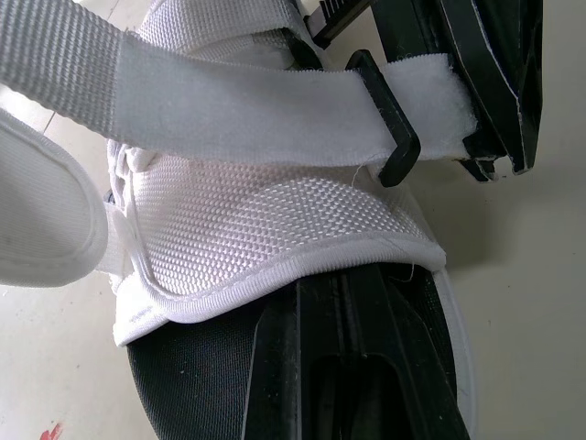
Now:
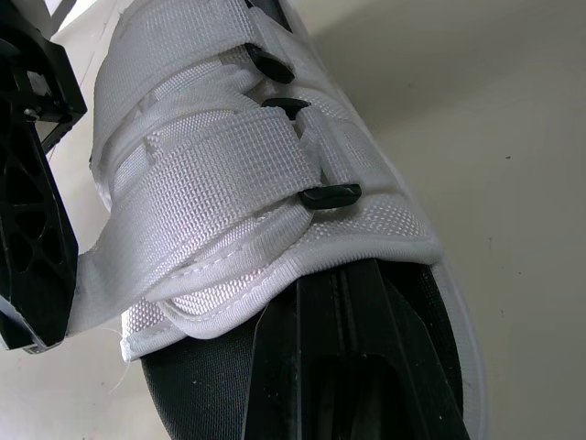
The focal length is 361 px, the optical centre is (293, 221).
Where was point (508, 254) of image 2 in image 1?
[505, 270]
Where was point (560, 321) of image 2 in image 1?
[552, 339]
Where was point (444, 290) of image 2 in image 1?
[443, 297]
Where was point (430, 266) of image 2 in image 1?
[433, 273]
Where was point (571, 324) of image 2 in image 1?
[563, 343]
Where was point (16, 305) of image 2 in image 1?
moved
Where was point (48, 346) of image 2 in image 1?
moved
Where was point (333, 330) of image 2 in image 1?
on the gripper
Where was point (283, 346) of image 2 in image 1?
on the gripper
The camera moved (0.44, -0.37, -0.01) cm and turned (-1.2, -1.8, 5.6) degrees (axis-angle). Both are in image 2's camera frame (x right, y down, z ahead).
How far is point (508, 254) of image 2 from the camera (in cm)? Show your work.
In image 1: (505, 270)
Lens distortion: small
Corrected for the turn = (505, 270) rotated by (1.2, 1.8, -5.6) degrees = (524, 241)
Disparity in x = 524 - 508 = 16 px
Pixels from centre = 524 - 293 = 231 px
Depth = (focal length * move right - pixels from centre * move ahead) / disparity = (361 * 0.44 - 231 * (-0.01)) / 16 = (158.84 - (-2.31)) / 16 = 161.15 / 16 = 10.1 cm
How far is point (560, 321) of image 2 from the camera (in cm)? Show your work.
In image 1: (552, 339)
Lens distortion: small
Corrected for the turn = (552, 339) rotated by (1.2, 1.8, -5.6) degrees = (578, 307)
Disparity in x = 578 - 560 = 18 px
Pixels from centre = 578 - 293 = 285 px
Depth = (focal length * move right - pixels from centre * move ahead) / disparity = (361 * 0.44 - 285 * (-0.01)) / 18 = (158.84 - (-2.85)) / 18 = 161.69 / 18 = 9.0 cm
